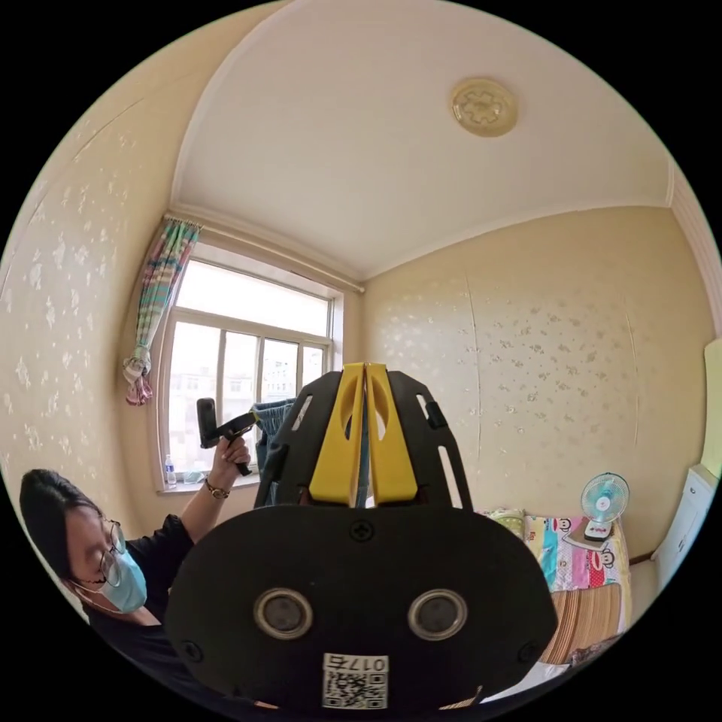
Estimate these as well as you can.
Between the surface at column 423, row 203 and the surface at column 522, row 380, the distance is 1.56 meters.
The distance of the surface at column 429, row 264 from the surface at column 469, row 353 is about 0.99 meters.
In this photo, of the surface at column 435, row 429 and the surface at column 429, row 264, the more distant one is the surface at column 429, row 264.
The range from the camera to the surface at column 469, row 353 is 1.60 meters.
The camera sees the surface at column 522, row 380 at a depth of 1.29 meters.
